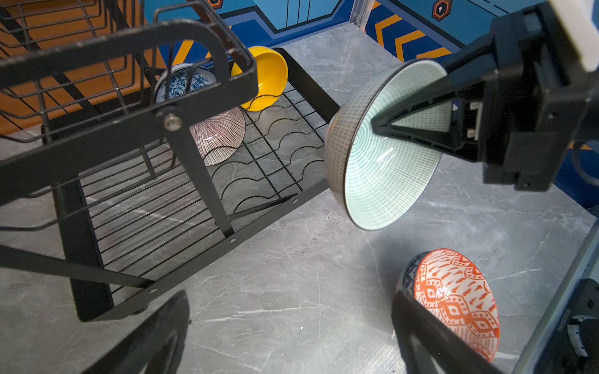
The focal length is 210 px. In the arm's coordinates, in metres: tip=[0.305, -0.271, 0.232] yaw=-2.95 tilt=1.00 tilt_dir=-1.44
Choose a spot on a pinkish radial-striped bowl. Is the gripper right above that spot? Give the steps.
Pinkish radial-striped bowl: at (219, 133)
Going straight down, the gripper lands at: (272, 310)
Gap right in the image: about -0.102 m
Gap up in the image: about 0.249 m
Image right, in the arm's axes = (cos(yaw), sin(yaw)) = (cos(-2.95), sin(-2.95)) = (-0.982, -0.190)
Image up, in the arm's axes = (-sin(yaw), cos(yaw)) = (0.190, -0.982)
Move = gap right * image right + gap up * image up = -0.102 * (-0.982, -0.190) + 0.249 * (0.190, -0.982) = (0.147, -0.225) m
Goal = tip + move = (0.305, -0.271) + (0.147, -0.225) = (0.452, -0.496) m
Distance to move = sqrt(0.147^2 + (-0.225)^2) = 0.269 m
Lined up (within 0.02 m)? 0.269 >= 0.02, so no
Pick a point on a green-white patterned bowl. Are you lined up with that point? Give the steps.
Green-white patterned bowl: at (379, 169)
Going straight down, the gripper lands at: (272, 310)
Gap right in the image: about 0.088 m
Gap up in the image: about 0.104 m
Image right, in the arm's axes = (cos(yaw), sin(yaw)) = (cos(-2.95), sin(-2.95)) = (-0.982, -0.190)
Image up, in the arm's axes = (-sin(yaw), cos(yaw)) = (0.190, -0.982)
Move = gap right * image right + gap up * image up = 0.088 * (-0.982, -0.190) + 0.104 * (0.190, -0.982) = (-0.067, -0.119) m
Goal = tip + move = (0.305, -0.271) + (-0.067, -0.119) = (0.238, -0.390) m
Distance to move = sqrt((-0.067)^2 + (-0.119)^2) = 0.137 m
Lined up (within 0.02 m)? 0.137 >= 0.02, so no
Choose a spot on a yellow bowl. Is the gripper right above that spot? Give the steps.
Yellow bowl: at (269, 59)
Going straight down, the gripper lands at: (272, 310)
Gap right in the image: about -0.024 m
Gap up in the image: about 0.367 m
Image right, in the arm's axes = (cos(yaw), sin(yaw)) = (cos(-2.95), sin(-2.95)) = (-0.982, -0.190)
Image up, in the arm's axes = (-sin(yaw), cos(yaw)) = (0.190, -0.982)
Move = gap right * image right + gap up * image up = -0.024 * (-0.982, -0.190) + 0.367 * (0.190, -0.982) = (0.093, -0.356) m
Goal = tip + move = (0.305, -0.271) + (0.093, -0.356) = (0.398, -0.627) m
Distance to move = sqrt(0.093^2 + (-0.356)^2) = 0.368 m
Lined up (within 0.02 m)? 0.368 >= 0.02, so no
